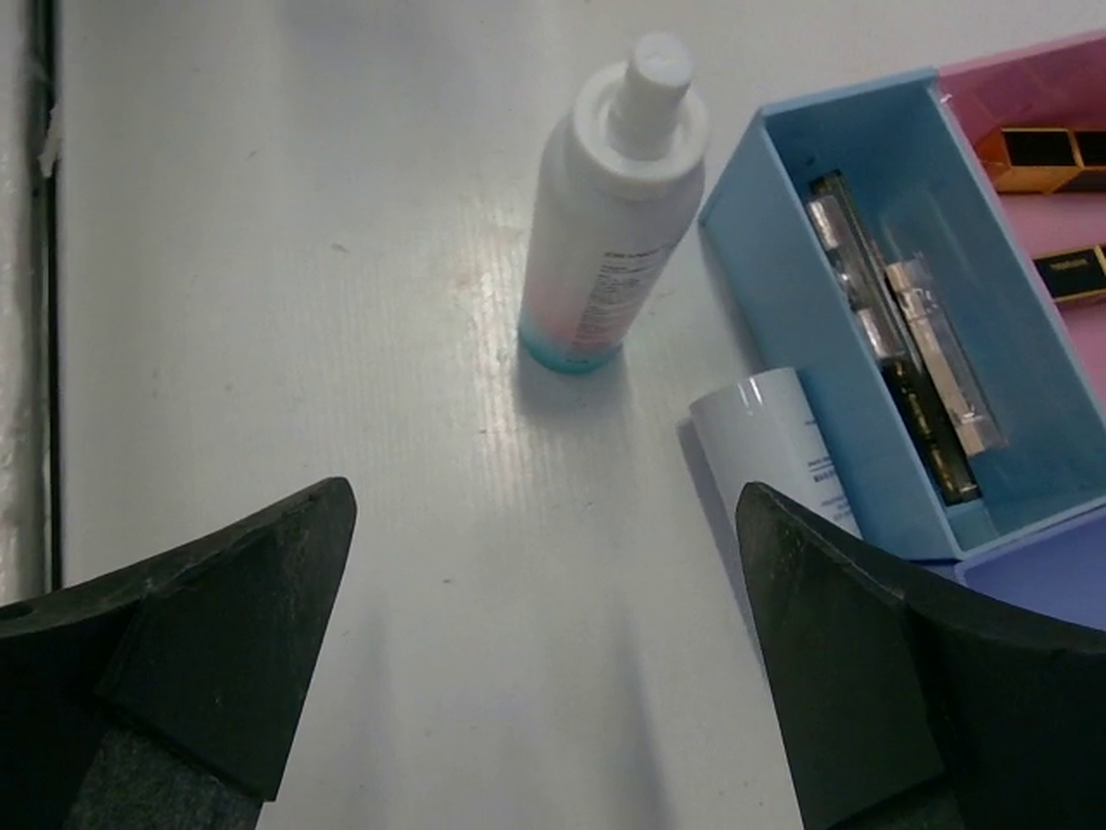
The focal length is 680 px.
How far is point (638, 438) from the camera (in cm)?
28.1
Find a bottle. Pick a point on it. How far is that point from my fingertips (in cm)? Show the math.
Where the fingertips would meet: pixel (541, 497), depth ≈ 14.9 cm
Bottle: pixel (619, 180), depth ≈ 15.7 cm
Forward = object depth - fingertip depth = 15.7 - 14.9 = 0.8 cm
Right of the fingertips ≈ 1.8 cm
Down from the fingertips ≈ -7.2 cm
Distance = √(forward² + right² + down²) = √(0.8² + 1.8² + (-7.2)²) = 7.5 cm
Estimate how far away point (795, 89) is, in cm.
33.4
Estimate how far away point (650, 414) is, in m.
0.28
